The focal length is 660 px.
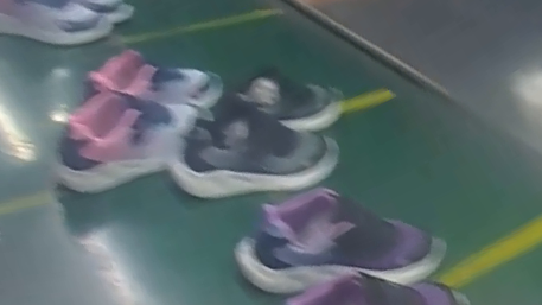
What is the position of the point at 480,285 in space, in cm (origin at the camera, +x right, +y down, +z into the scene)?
(24.6, 15.6, 77.9)

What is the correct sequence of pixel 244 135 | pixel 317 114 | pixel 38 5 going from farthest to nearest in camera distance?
pixel 38 5
pixel 317 114
pixel 244 135

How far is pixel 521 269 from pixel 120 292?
472mm

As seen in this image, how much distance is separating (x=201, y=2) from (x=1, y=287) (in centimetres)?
90.1

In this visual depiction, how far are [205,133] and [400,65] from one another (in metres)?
0.628

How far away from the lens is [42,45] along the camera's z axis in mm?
1170

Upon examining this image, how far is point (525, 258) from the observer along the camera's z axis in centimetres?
81.4

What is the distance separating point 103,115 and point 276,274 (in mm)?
293

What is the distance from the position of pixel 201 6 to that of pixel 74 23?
39.2cm

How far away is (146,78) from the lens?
0.897 meters

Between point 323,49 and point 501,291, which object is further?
point 323,49

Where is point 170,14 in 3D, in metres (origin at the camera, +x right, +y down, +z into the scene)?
(-0.227, -0.310, 1.477)

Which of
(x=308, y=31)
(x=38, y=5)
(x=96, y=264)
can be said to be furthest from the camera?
(x=308, y=31)

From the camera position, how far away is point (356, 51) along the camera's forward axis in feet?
4.358

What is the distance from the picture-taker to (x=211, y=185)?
2.758ft

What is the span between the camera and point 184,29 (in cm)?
121.0

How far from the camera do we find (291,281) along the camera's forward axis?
2.337 feet

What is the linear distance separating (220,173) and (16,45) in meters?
0.599

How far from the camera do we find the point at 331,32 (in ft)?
4.275

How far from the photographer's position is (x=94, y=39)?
1.143 meters

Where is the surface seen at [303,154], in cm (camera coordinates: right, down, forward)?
(4.2, 0.3, 86.8)

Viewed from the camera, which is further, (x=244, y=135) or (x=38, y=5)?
(x=38, y=5)

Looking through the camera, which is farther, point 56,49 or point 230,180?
point 56,49
